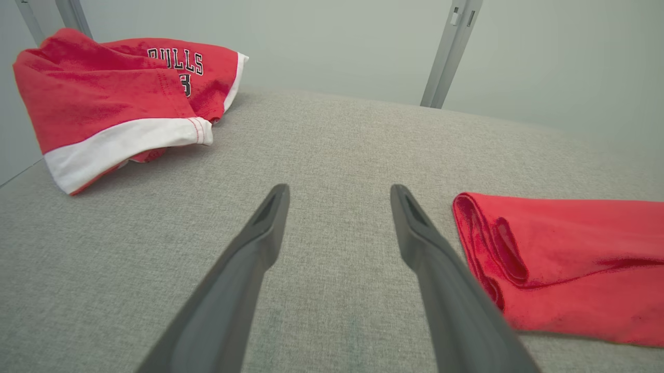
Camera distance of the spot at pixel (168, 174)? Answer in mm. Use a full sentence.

In this image, the depth of the spot at pixel (168, 174) is roughly 232 millimeters.

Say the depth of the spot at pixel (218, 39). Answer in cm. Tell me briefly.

The depth of the spot at pixel (218, 39) is 67.4 centimeters.

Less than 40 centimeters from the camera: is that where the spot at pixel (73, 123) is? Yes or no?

Yes

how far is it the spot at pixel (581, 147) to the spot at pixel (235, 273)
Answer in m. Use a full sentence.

The 3D distance between the spot at pixel (581, 147) and the spot at pixel (235, 273) comes to 0.502 meters.

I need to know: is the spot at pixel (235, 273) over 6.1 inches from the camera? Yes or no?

No

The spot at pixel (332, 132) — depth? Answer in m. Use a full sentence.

Looking through the camera, the spot at pixel (332, 132) is about 0.312 meters away.

